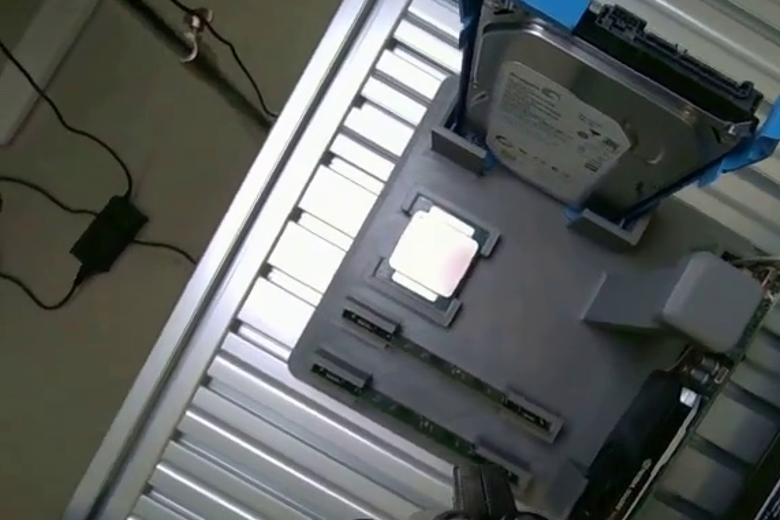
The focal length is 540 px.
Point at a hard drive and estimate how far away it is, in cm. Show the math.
Pixel: (588, 118)
Edges: (477, 38), (703, 170)
Size in pixels = √((703 - 477)² + (170 - 38)²) = 262 px
Physical size ≈ 9.9 cm
Distance = focal length · physical size / size in pixels = 540 · 9.9 / 262 = 20.4 cm
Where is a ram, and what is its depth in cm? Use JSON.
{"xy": [410, 416], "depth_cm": 33.0}
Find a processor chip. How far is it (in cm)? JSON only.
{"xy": [435, 254], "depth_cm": 31.1}
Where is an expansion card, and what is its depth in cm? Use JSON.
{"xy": [656, 431], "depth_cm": 25.6}
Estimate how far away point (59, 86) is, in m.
1.170
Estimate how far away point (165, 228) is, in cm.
117.8
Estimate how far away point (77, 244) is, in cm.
116.7
